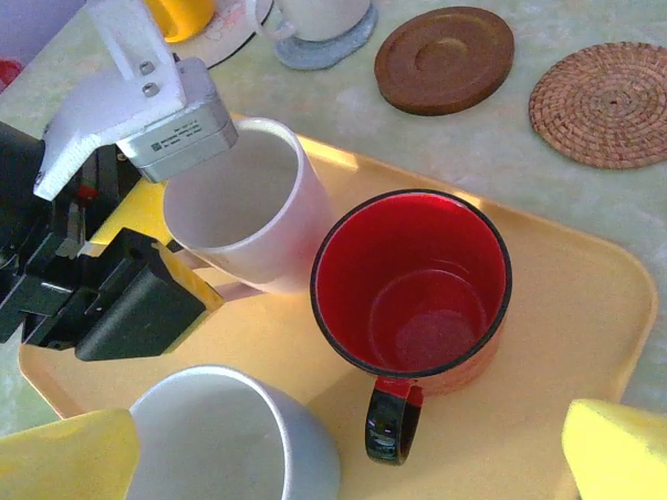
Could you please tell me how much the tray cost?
I'm sorry, but I can't tell the tray's price from the photo.

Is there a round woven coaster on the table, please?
Yes, there is a round woven coaster on the table.

Which is at a greater distance from the camera, the white cup near (248,201) or the surface at (344,232)?
The white cup near (248,201).

What depth does the camera see the grey-white mug near (229,444) at?
About 0.24 metres.

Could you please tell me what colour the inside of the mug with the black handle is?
The inside of that mug is red.

